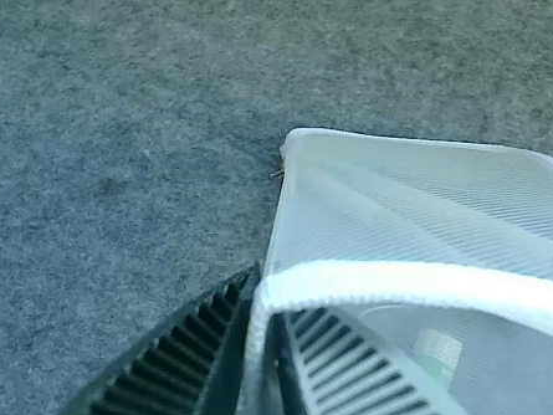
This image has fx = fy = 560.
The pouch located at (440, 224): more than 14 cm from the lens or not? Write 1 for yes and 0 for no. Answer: 1
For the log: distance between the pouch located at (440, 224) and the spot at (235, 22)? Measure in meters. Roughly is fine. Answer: 0.17
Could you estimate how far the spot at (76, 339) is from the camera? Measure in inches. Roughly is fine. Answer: 10
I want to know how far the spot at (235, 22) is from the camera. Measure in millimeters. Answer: 332
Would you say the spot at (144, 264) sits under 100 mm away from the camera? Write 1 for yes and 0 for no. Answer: 0
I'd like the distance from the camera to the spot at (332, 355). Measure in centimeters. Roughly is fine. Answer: 10
